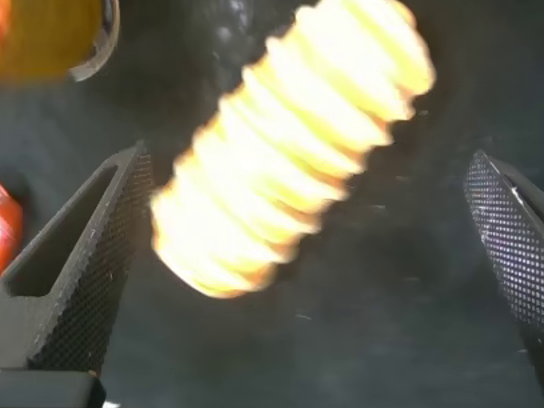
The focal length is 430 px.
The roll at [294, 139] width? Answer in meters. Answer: It measures about 0.060m.
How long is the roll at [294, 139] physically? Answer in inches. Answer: About 5.7in.
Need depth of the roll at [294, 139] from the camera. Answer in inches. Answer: Depth: 6.4in.
